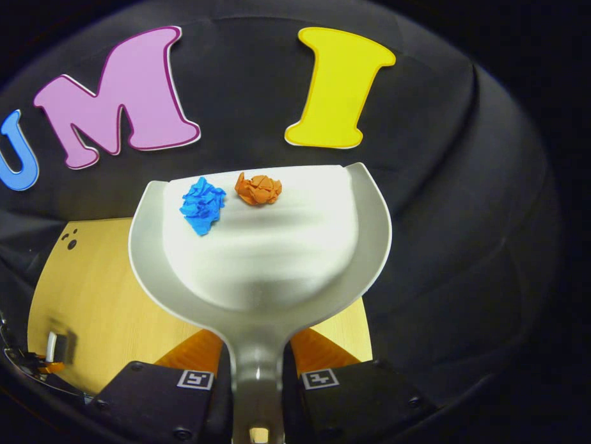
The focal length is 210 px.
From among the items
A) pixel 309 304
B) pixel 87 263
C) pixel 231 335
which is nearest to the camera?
pixel 231 335

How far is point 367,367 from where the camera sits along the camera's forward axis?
2.55 inches

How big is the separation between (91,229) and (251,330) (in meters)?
0.636

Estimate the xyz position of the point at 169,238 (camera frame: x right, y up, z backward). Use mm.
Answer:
(-115, -16, -162)

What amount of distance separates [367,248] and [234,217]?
114mm

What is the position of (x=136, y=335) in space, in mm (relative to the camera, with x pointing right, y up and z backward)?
(-295, -253, -247)

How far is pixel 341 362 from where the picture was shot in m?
0.077

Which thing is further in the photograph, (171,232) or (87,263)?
(87,263)

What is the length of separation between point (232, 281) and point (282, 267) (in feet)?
0.136

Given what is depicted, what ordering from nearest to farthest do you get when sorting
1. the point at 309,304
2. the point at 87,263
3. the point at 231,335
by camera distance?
the point at 231,335
the point at 309,304
the point at 87,263

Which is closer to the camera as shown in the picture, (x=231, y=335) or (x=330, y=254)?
(x=231, y=335)

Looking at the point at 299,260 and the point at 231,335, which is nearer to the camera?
the point at 231,335

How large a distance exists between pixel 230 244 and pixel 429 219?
0.441 meters

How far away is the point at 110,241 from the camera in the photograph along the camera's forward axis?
36.9cm

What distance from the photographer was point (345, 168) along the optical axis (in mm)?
195

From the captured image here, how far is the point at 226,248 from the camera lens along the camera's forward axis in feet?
0.530

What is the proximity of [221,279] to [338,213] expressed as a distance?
11.6cm

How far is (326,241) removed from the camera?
0.167 metres

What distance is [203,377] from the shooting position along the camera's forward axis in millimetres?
53

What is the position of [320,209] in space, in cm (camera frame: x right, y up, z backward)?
(2.2, 1.2, -17.9)

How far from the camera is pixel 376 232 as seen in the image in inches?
5.73

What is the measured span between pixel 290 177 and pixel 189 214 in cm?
10.2

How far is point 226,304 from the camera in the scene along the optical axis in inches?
5.44
